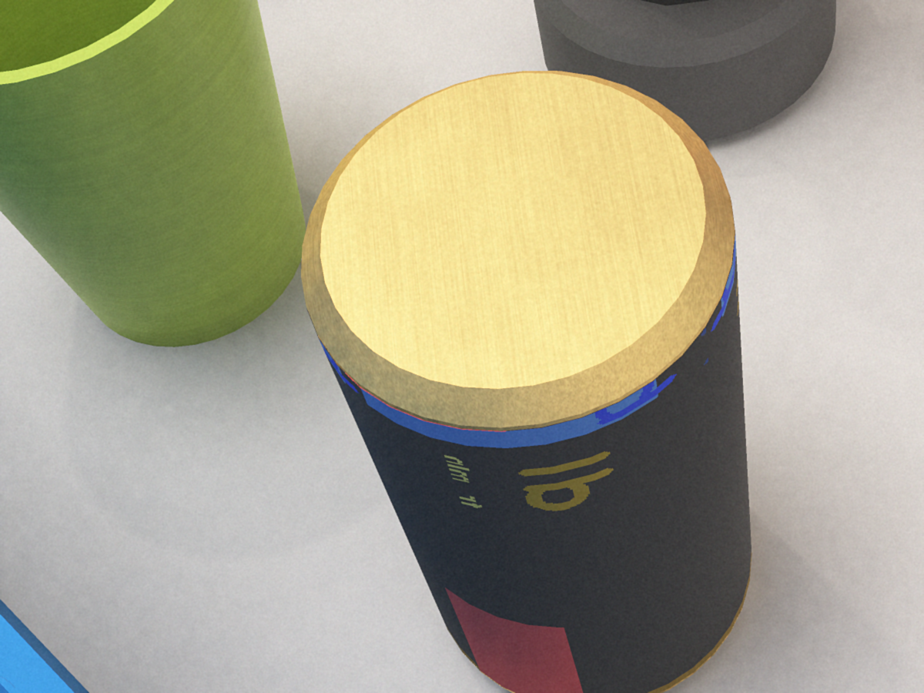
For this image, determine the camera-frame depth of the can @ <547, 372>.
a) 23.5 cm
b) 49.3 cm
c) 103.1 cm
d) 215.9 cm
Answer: a) 23.5 cm
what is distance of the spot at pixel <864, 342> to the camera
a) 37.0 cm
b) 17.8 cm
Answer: a) 37.0 cm
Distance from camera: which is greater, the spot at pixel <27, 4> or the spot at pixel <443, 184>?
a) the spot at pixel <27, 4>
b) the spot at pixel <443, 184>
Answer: a) the spot at pixel <27, 4>
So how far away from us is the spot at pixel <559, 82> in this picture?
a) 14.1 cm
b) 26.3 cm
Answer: b) 26.3 cm
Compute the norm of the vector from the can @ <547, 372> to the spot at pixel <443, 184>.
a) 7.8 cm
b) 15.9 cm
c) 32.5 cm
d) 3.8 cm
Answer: d) 3.8 cm
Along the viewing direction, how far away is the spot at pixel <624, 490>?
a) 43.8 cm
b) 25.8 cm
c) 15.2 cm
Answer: b) 25.8 cm
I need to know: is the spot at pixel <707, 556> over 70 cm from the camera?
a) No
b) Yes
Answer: a) No
